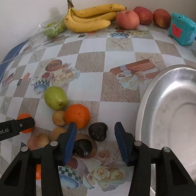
Input: Which is nearer to us in this shot, the empty steel bowl located at (x=152, y=100) or the green mango located at (x=55, y=98)?
Output: the empty steel bowl
Input: how wide the dark fruit located at (x=98, y=131) is?
Output: 1.0 inches
Input: How far apart, point to point, are the green mango located at (x=55, y=98) and the empty steel bowl located at (x=152, y=100)?
Output: 5.8 inches
